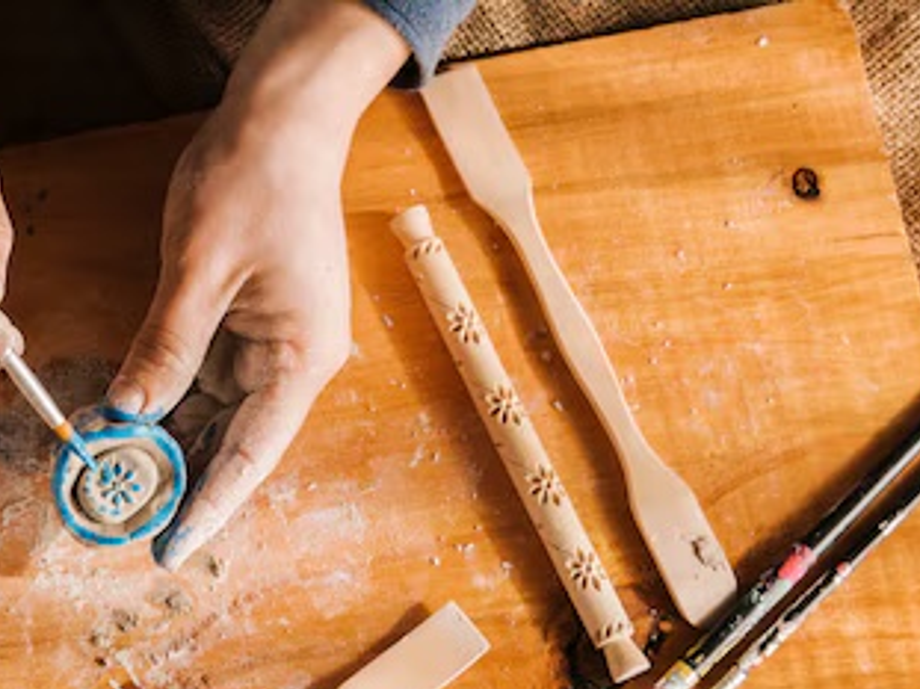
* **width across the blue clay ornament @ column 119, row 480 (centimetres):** 4
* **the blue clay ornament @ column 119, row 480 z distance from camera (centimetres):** 69
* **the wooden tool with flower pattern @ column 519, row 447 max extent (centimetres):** 16
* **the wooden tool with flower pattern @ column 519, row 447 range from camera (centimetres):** 71
